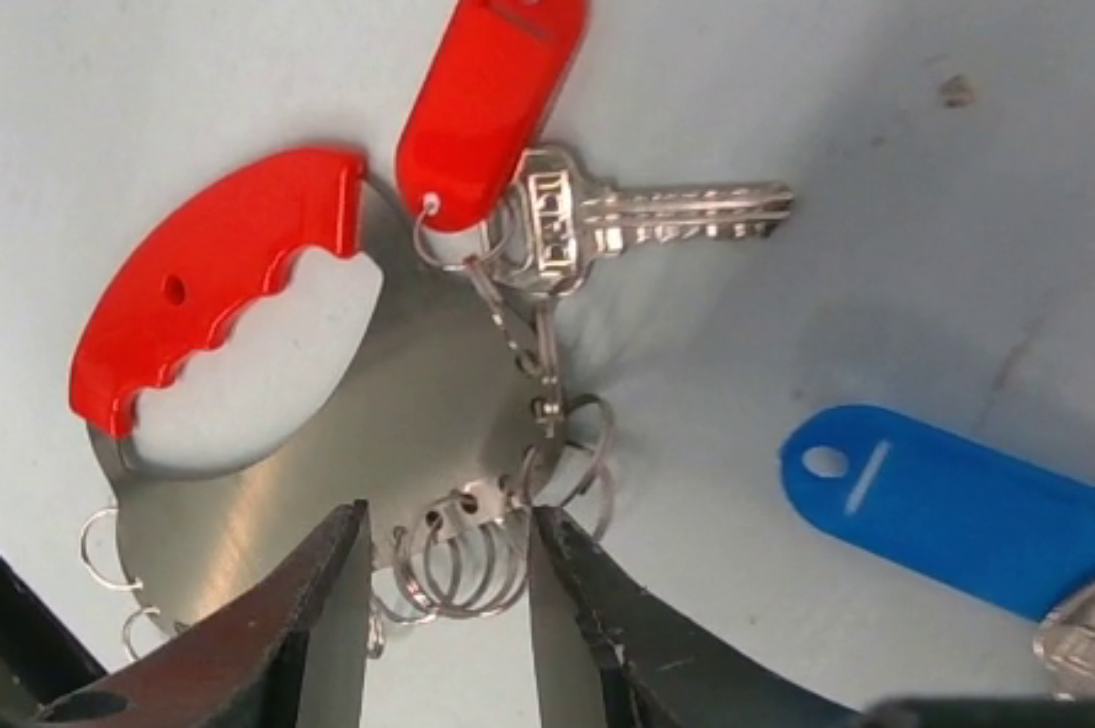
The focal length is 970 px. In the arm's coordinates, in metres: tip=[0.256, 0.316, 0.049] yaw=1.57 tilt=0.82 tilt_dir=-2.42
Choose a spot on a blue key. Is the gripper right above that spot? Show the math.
Blue key: pixel (963, 507)
Where the gripper would land: (549, 465)
Error right in the image ≈ 0.067 m
Error up in the image ≈ 0.009 m (measured in the arm's xy plane; from this camera angle, the point appears below the landing spot)
Image right, in the arm's axes = (cos(yaw), sin(yaw)) = (cos(1.57), sin(1.57)) = (0.001, 1.000)
Image up, in the arm's axes = (-sin(yaw), cos(yaw)) = (-1.000, 0.001)
Move = error right × image right + error up × image up = 0.067 × (0.001, 1.000) + 0.009 × (-1.000, 0.001) = (-0.009, 0.067) m
Target = tip + move = (0.256, 0.316) + (-0.009, 0.067) = (0.247, 0.383) m
Length of the move = √((-0.009)² + 0.067²) = 0.068 m
Lined up (within 0.02 m)? 0.068 ≥ 0.02, so no
